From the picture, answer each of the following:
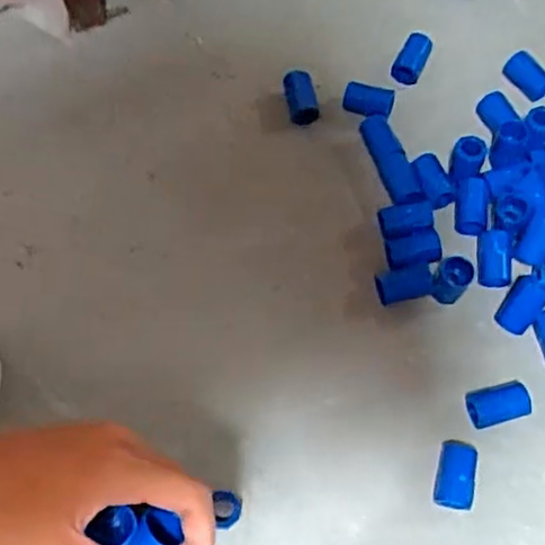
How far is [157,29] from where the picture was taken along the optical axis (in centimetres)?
65.7

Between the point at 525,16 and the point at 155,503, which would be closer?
the point at 155,503

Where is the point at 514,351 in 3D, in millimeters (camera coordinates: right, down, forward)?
(172, 56, 518)

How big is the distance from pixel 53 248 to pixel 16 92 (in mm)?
147

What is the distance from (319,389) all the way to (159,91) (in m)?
0.287

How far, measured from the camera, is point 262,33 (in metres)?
0.645

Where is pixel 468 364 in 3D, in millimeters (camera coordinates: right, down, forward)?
(139, 65, 519)

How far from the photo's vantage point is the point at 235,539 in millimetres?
476

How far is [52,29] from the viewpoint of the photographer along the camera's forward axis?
0.660 m

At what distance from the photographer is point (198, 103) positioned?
0.621m

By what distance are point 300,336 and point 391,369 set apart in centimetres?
6.9

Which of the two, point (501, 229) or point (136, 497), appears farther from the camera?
point (501, 229)

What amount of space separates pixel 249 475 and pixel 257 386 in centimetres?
6.0

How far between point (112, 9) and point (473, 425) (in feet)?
1.516

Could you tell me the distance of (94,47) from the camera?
0.655m

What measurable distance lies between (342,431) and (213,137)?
0.840 feet

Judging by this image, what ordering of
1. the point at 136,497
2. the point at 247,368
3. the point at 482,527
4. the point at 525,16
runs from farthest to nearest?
the point at 525,16 > the point at 247,368 > the point at 482,527 > the point at 136,497

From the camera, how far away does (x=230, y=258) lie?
554mm

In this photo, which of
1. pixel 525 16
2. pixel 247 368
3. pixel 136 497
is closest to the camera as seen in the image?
pixel 136 497

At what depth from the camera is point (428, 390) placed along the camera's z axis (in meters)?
0.513

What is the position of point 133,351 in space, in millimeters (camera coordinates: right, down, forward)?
(-99, 57, 535)

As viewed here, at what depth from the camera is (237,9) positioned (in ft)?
2.167

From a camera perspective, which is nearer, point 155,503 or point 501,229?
point 155,503
